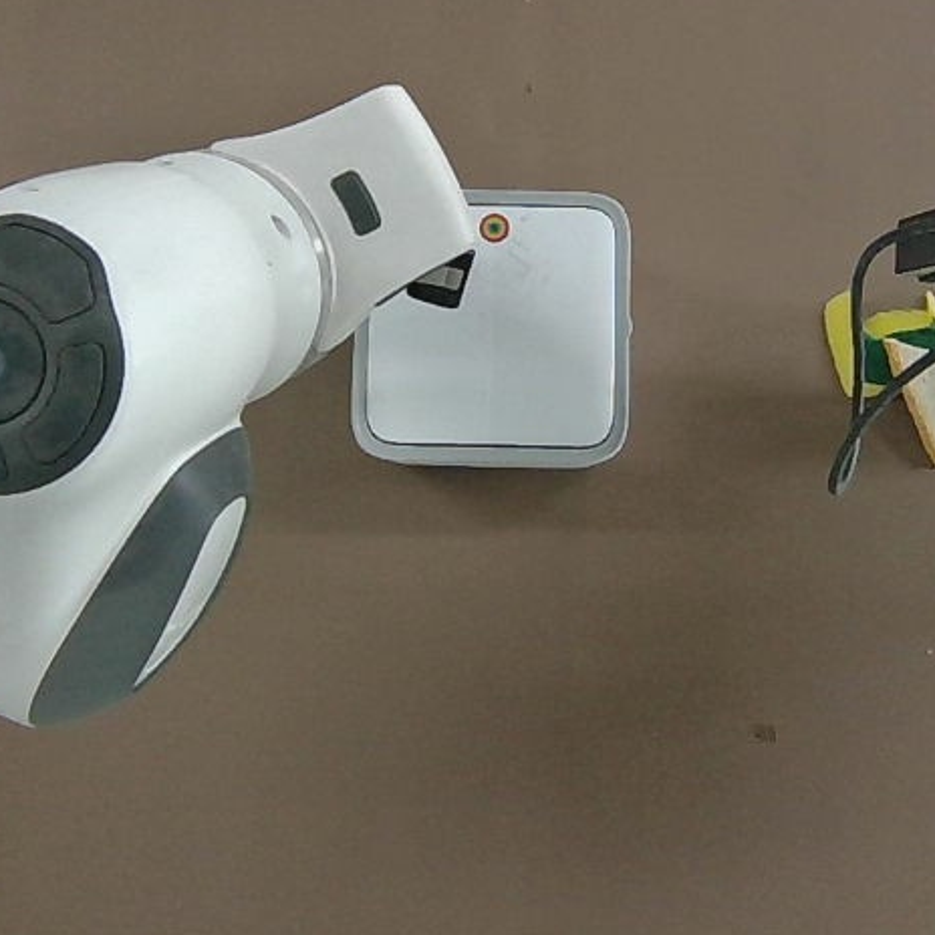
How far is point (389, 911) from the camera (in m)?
0.83
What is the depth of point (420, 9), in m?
0.91
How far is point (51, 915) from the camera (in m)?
0.83
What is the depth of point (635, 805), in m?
0.84
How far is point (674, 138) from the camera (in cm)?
89.8
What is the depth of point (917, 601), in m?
0.86
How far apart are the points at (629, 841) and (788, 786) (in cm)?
10.3
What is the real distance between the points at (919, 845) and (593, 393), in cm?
35.8
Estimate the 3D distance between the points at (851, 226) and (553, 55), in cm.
22.3
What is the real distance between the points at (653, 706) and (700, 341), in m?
0.23
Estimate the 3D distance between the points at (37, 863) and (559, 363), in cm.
43.8
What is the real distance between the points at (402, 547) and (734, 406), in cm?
22.8
